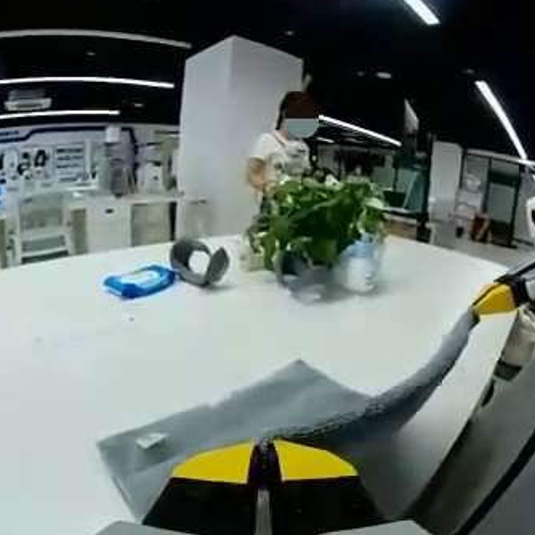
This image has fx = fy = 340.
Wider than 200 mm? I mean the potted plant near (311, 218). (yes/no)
yes
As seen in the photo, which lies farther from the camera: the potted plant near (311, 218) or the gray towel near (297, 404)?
potted plant
